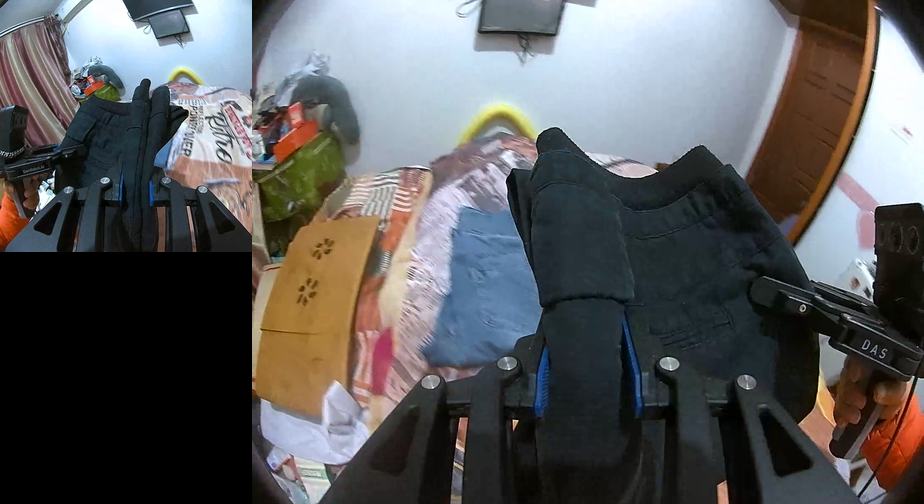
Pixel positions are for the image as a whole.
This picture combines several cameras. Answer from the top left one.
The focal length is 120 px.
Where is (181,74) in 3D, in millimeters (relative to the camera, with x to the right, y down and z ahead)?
(655, -616, 1220)

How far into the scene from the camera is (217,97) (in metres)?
0.46

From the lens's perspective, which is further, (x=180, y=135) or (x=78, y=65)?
(x=78, y=65)

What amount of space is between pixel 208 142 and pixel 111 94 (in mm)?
1566

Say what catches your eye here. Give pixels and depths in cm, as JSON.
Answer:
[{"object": "patterned bedspread", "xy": [224, 135], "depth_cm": 29.9}]

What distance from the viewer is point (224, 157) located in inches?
9.82

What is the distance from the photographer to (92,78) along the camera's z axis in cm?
148.1

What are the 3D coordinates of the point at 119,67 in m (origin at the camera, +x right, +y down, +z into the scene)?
(-0.108, -0.833, 1.573)

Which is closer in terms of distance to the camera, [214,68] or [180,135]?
[180,135]

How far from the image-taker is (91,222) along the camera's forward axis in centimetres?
4.3

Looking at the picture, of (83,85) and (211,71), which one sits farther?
(83,85)

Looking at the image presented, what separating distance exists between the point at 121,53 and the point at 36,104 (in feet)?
4.43

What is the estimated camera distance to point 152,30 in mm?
982

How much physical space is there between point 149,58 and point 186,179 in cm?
142.6

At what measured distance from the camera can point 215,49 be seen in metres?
0.82

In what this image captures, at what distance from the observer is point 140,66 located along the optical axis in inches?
55.88

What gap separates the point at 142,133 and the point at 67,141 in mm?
143

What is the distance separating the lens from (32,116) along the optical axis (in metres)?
1.21
